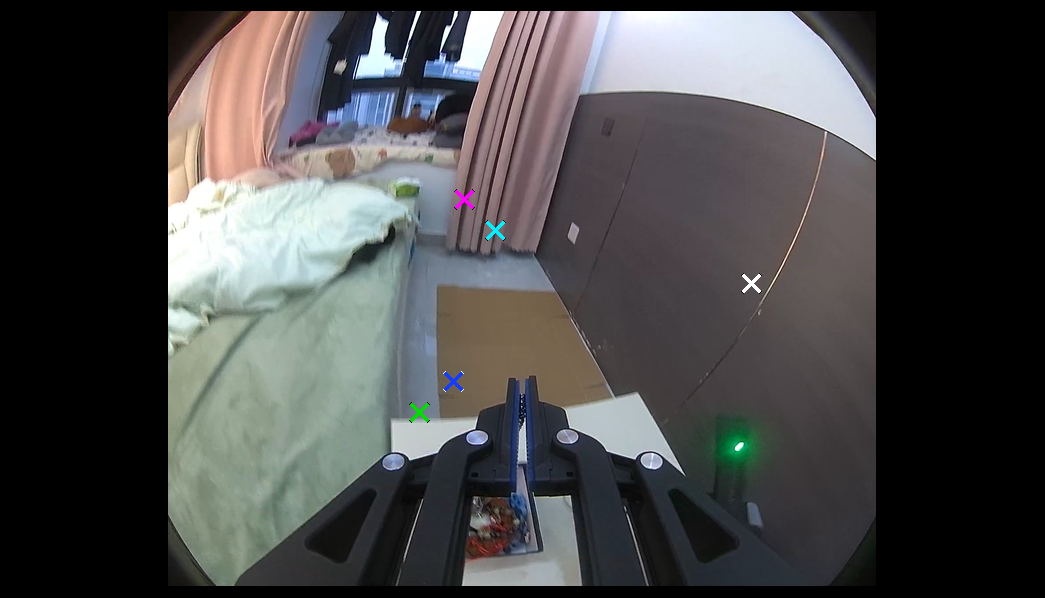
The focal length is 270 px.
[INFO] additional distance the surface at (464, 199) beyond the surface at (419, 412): 66.2 centimeters
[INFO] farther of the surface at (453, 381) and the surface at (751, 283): the surface at (453, 381)
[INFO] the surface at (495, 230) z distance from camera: 164.3 centimeters
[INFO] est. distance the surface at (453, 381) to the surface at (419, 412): 18.3 centimeters
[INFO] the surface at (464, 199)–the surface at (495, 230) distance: 27.6 centimeters
